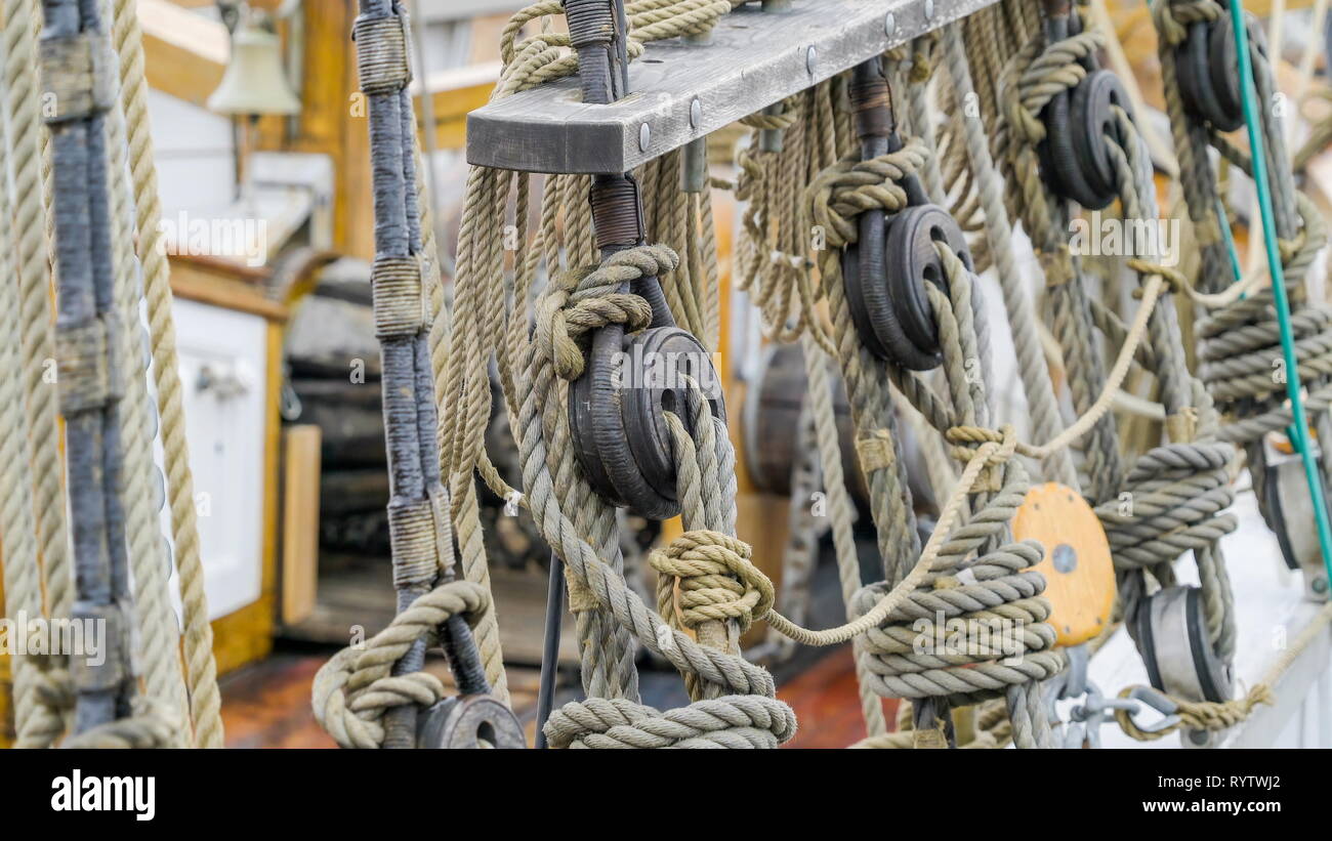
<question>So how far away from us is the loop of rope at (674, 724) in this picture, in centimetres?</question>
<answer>About 156.0 centimetres.</answer>
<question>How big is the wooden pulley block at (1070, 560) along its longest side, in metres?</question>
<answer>About 0.169 metres.</answer>
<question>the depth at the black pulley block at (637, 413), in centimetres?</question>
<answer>About 160.0 centimetres.</answer>
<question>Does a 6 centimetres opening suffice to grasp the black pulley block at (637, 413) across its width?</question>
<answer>No.</answer>
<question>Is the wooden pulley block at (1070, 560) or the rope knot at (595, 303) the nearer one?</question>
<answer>The rope knot.</answer>
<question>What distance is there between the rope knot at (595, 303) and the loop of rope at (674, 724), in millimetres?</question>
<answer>About 332 millimetres.</answer>
